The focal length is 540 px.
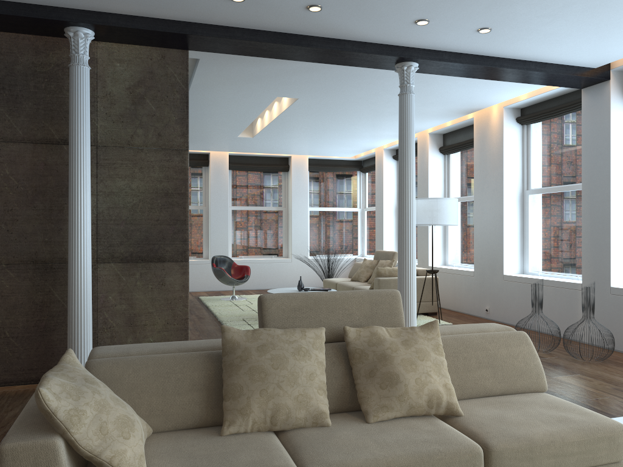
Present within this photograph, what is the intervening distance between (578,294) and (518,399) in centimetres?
397

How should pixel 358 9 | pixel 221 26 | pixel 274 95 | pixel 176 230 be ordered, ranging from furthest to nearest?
pixel 274 95 → pixel 176 230 → pixel 221 26 → pixel 358 9

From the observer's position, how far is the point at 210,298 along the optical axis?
400 inches

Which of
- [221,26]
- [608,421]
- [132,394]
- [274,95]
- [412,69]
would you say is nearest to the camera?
[132,394]

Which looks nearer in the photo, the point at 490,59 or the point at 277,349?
the point at 277,349

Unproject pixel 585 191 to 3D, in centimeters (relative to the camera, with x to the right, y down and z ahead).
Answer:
(310, -48, 610)

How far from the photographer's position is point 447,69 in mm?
5410

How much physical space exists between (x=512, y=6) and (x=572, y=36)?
3.26 feet

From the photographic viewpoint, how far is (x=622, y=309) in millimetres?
5629

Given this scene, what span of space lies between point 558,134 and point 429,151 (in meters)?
2.69

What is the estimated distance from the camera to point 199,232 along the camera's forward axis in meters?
11.9

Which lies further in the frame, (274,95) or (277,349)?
(274,95)

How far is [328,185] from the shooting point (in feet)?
42.1

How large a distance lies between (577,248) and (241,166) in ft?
24.3

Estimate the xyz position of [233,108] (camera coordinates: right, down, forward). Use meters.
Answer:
(-1.09, -1.75, 7.53)

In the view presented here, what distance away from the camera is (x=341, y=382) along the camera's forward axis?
263cm

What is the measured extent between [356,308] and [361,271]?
6725mm

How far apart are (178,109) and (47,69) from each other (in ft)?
3.61

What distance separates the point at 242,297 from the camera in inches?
405

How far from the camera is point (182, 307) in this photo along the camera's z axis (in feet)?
15.9

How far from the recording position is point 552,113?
22.7ft

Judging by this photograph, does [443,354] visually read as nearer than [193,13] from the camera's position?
Yes

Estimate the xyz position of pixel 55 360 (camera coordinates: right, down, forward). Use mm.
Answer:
(-2151, 1072, 4536)
